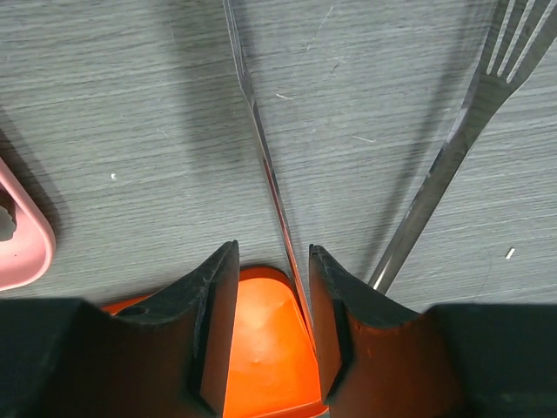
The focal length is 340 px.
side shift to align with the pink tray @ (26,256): left by 14.3 cm
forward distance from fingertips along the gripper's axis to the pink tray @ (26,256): 2.0 cm
